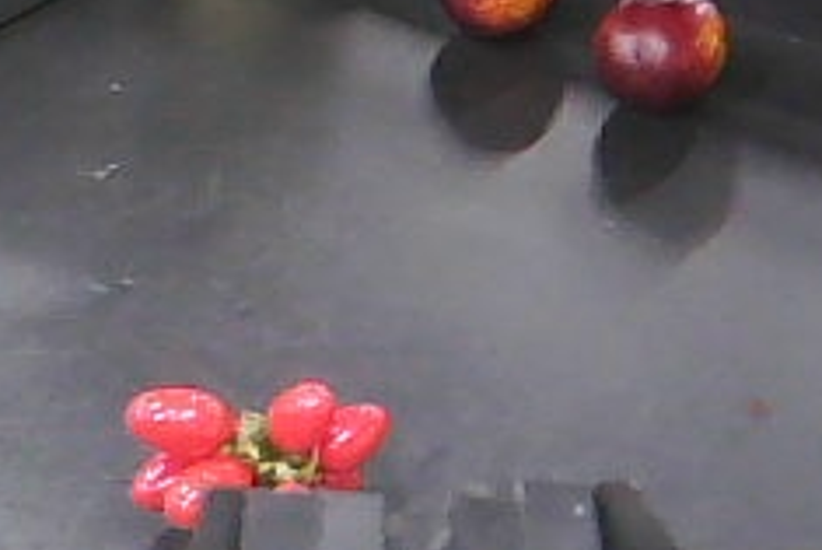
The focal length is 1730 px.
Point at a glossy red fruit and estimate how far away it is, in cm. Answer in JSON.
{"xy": [183, 422], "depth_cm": 59.0}
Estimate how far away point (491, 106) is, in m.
0.842
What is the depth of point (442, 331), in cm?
69.5
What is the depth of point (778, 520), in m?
0.602
